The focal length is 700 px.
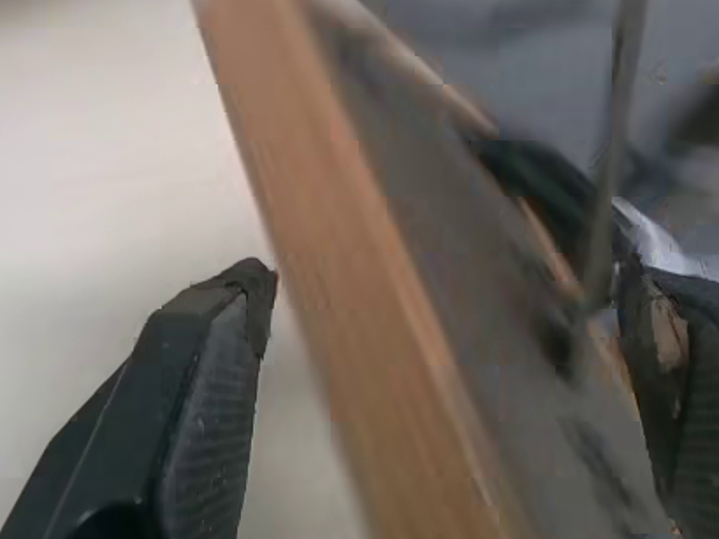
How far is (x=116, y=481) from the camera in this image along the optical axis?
0.062 meters

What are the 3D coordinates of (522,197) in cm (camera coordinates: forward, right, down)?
(22.6, 5.3, -2.4)

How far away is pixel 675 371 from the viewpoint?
8.4 centimetres

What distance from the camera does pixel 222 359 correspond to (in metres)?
0.081

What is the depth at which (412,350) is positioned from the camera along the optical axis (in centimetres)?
10.0

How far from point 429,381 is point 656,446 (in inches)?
1.19

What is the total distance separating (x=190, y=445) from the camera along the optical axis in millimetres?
69

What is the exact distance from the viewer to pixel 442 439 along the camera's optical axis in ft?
0.304

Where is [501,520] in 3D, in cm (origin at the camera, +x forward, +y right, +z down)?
(8.7, 1.8, 3.1)

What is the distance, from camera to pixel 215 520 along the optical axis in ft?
0.251

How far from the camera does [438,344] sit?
10.0cm

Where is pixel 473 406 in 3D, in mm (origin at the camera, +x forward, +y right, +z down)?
(98, 16, 19)

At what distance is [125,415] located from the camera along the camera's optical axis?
68mm
